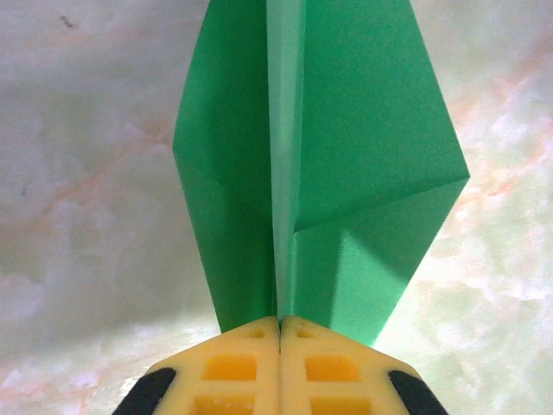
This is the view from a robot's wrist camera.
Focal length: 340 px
sensor-to-pixel (146, 258) distance (centimeters): 12
pixel (543, 279) distance to camera (centimeters): 16
pixel (334, 16)-pixel (46, 343) closer to camera: pixel (334, 16)
distance between pixel (46, 343) and pixel (16, 35) (centimeters): 10
distance pixel (170, 257) to pixel (334, 16) (centimeters): 9
pixel (448, 201) range from camera (centimeters): 10
camera depth of pixel (170, 257) (centimeters): 12
real distance pixel (448, 201) to pixel (543, 279) (centimeters): 11
